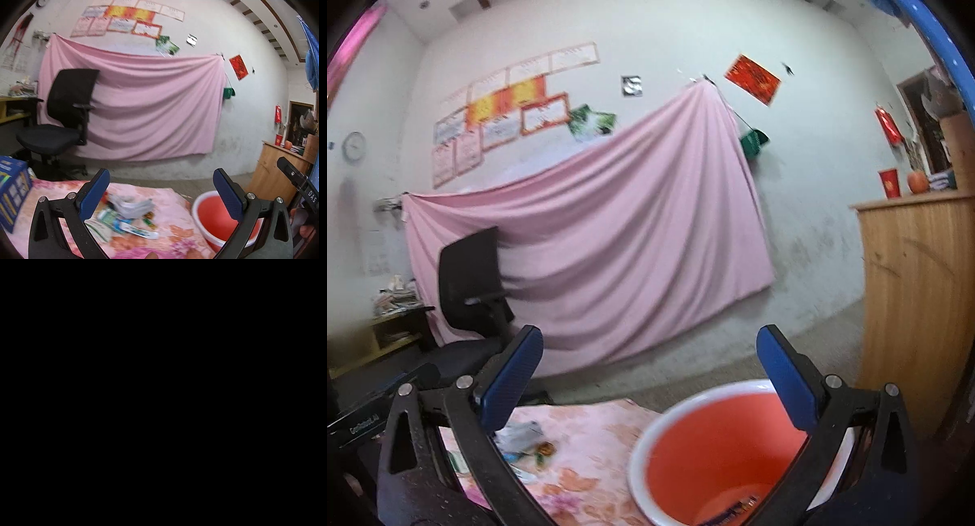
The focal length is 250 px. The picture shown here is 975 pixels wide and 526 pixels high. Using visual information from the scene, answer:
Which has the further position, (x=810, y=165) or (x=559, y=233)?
(x=810, y=165)

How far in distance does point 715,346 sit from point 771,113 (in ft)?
4.47

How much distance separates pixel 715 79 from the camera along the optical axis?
112.1cm

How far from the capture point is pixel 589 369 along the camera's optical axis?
1.12 m

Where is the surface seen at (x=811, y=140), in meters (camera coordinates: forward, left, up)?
(1.174, -1.020, 0.731)

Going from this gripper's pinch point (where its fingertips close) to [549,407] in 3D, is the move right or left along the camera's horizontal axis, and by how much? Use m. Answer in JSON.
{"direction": "left", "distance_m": 0.181}

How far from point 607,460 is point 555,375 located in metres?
1.04

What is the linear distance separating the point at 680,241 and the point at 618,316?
42.2 centimetres

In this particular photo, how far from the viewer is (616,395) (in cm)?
111.9

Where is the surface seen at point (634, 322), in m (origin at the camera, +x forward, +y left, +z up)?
(1.056, 0.054, -0.281)

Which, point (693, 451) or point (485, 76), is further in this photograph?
point (485, 76)

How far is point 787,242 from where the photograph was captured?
117.7cm

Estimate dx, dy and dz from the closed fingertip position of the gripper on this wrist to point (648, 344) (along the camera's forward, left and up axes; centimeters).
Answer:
(95.2, -0.1, -35.1)

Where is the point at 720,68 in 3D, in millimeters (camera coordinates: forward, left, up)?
(1122, -438, 1137)

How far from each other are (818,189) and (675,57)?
45.40 inches

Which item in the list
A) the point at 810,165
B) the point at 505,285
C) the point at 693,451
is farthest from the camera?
the point at 810,165

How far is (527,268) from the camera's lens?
40.27 inches

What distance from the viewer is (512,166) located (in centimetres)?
105.6

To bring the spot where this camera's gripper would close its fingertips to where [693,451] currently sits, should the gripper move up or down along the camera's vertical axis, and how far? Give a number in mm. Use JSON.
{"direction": "down", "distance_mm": 256}

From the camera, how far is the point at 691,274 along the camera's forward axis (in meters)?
1.08

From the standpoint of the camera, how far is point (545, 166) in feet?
3.51

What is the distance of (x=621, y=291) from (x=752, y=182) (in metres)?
0.79

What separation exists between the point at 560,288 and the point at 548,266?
11.0 centimetres

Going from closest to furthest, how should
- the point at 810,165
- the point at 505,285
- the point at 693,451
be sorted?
the point at 693,451 → the point at 505,285 → the point at 810,165

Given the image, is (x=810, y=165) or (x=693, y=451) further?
(x=810, y=165)

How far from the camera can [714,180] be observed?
3.525 feet

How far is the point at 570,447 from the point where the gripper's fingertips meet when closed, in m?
0.28
